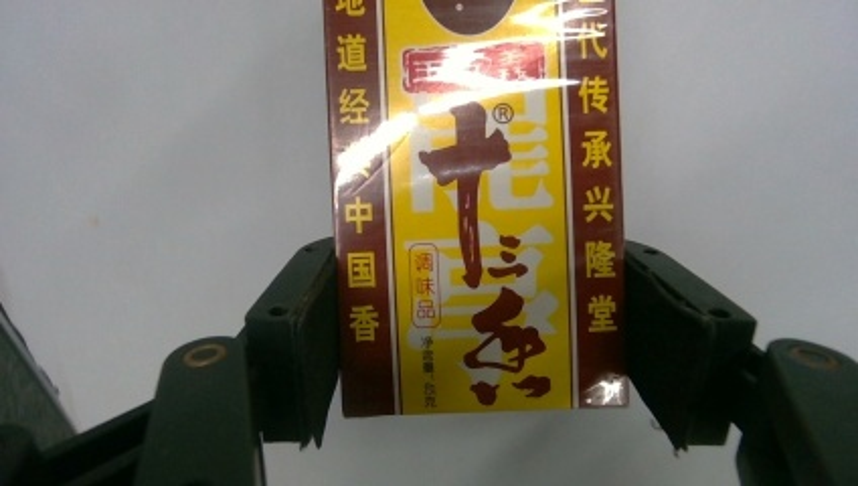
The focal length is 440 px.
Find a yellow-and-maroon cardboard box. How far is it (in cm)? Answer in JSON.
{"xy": [474, 116], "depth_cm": 8.2}
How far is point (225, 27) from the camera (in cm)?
13.7
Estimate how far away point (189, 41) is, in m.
0.139
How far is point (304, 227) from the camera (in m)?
0.135
